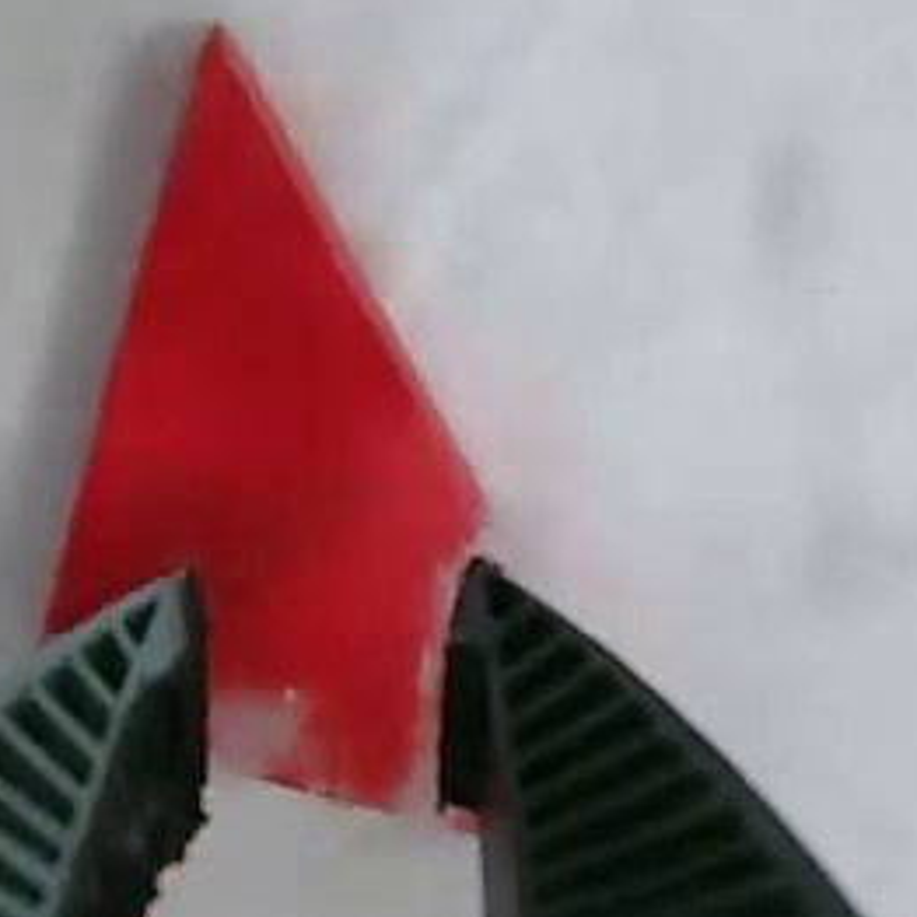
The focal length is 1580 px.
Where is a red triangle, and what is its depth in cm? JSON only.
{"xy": [243, 407], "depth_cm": 14.0}
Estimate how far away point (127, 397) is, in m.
0.14
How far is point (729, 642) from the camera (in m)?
0.15
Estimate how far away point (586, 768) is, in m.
0.10
